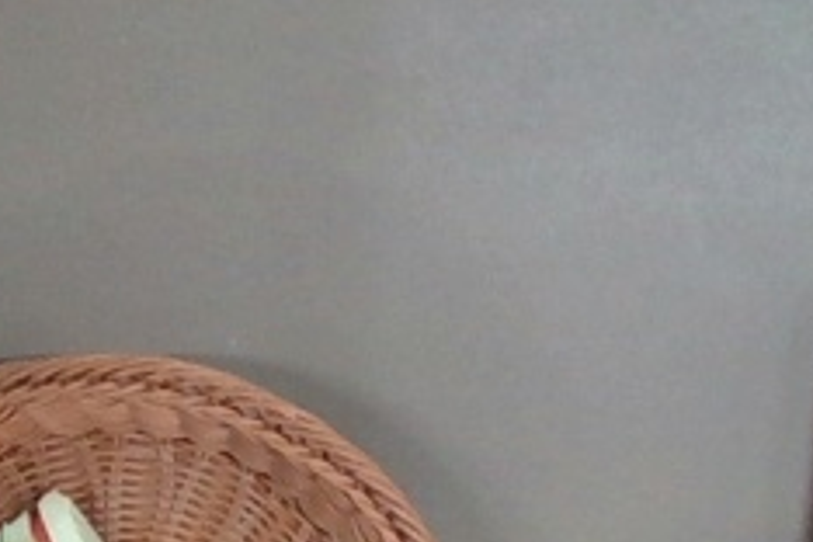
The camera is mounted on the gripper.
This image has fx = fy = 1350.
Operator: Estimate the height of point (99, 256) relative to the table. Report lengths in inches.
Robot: 0.0 inches
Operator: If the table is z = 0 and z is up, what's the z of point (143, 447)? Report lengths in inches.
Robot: 0.7 inches
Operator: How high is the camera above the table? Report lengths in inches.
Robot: 22.0 inches
